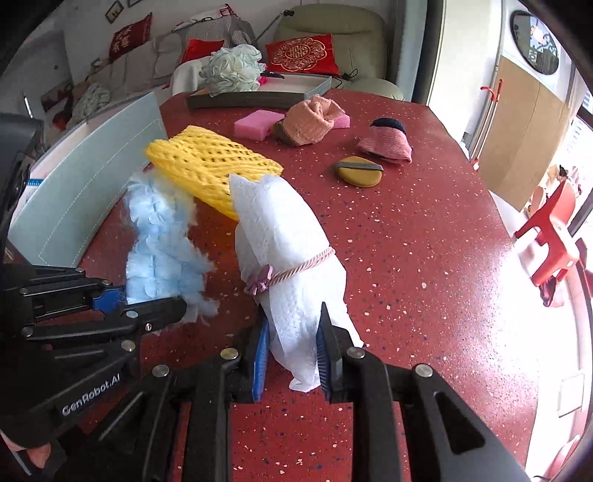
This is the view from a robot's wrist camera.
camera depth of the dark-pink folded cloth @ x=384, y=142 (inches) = 9.3
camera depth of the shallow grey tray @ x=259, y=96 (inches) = 13.7
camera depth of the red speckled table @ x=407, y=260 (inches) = 6.6
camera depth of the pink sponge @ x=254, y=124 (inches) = 10.7
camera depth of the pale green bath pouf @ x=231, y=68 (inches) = 12.1
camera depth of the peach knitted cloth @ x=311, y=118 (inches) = 9.3
